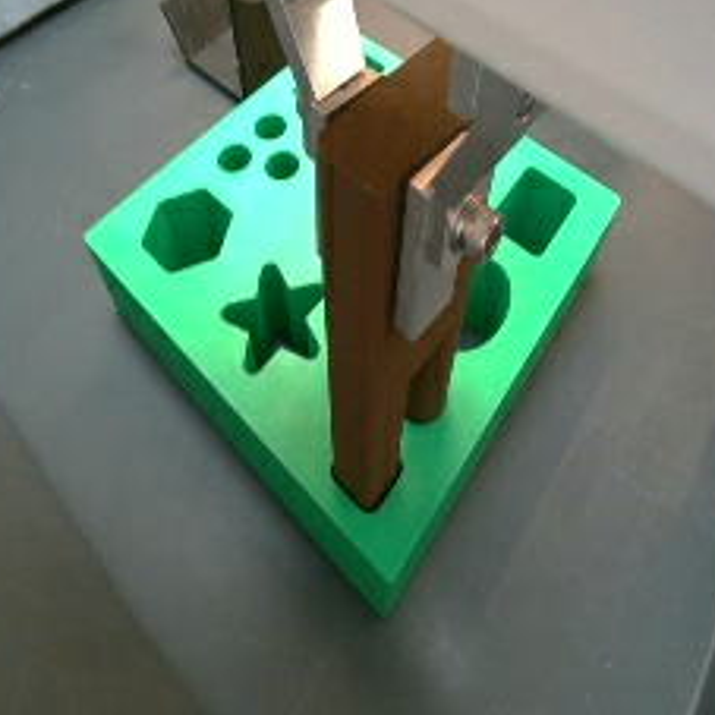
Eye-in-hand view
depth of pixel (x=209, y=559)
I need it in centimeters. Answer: 25.5 centimeters
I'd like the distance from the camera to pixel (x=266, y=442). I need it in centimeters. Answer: 22.9 centimeters
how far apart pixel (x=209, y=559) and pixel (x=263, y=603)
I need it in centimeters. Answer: 3.4 centimeters
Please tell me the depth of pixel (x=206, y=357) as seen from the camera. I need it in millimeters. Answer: 249 millimeters
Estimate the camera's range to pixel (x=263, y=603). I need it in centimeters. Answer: 24.6 centimeters
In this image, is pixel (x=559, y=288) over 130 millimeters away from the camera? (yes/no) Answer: yes
